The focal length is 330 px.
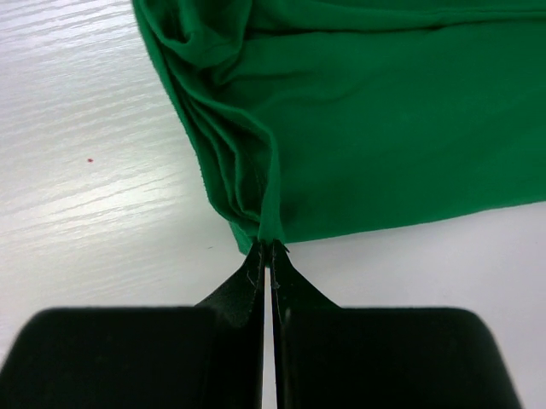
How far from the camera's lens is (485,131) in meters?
0.194

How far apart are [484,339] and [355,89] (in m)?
0.164

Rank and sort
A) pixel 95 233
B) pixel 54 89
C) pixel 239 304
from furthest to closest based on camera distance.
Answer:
pixel 95 233 → pixel 54 89 → pixel 239 304

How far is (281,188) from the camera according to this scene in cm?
18.4

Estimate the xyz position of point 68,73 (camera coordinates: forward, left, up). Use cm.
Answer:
(16.0, 9.8, 6.4)

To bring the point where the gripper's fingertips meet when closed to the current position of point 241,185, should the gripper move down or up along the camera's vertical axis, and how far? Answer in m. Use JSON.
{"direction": "up", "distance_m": 0.031}

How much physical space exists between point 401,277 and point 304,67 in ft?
0.484

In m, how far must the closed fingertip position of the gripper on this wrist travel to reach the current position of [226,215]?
0.039

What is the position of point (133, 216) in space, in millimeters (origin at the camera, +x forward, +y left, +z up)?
(182, 76, -6)

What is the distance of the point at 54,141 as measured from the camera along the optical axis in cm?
16.6

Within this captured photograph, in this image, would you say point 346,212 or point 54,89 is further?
point 346,212

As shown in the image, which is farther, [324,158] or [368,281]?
[368,281]

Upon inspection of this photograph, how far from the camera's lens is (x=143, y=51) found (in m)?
0.163

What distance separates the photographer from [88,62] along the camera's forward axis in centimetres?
16.0

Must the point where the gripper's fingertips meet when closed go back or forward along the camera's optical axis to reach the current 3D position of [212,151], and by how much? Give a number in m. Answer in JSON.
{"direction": "forward", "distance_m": 0.025}

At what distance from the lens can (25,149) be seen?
165 mm

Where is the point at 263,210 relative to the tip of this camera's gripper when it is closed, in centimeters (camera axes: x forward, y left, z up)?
(1.6, 0.2, 1.8)

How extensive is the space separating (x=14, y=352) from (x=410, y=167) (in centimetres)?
19.8

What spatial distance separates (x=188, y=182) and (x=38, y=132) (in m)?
0.077

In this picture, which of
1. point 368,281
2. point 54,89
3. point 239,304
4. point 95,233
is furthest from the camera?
point 368,281

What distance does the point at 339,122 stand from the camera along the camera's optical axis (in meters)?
0.181

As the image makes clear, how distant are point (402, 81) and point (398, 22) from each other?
0.029 m

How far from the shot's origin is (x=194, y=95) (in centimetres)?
15.9

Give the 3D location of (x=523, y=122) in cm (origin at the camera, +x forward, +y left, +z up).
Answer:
(19.5, -14.9, 4.9)

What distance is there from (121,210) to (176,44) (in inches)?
3.56

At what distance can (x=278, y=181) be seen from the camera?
169 millimetres

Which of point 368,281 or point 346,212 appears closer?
point 346,212
